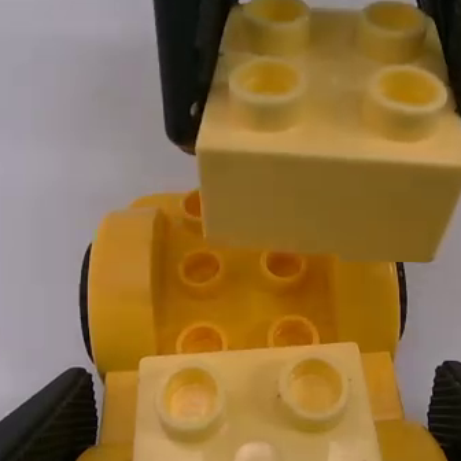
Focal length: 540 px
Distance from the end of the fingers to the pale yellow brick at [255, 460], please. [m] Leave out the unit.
0.026
